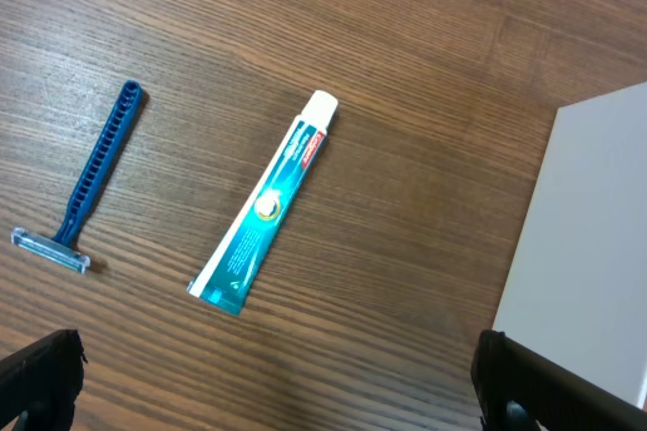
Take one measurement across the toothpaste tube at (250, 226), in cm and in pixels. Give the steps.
Physical span ≈ 14.3 cm
Endpoints: (212, 304), (318, 91)
Span in pixels = sqrt((318 - 212)^2 + (304 - 91)^2) = 238 px
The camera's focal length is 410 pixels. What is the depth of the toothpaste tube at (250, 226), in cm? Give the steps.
Distance = focal length * physical span / span in pixels = 410 * 14.3 / 238 = 24.6 cm
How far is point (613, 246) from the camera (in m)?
0.204
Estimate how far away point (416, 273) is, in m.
0.267
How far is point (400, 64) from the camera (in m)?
0.267
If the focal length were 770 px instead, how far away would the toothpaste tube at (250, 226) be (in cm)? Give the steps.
Distance = focal length * physical span / span in pixels = 770 * 14.3 / 238 = 46.3 cm
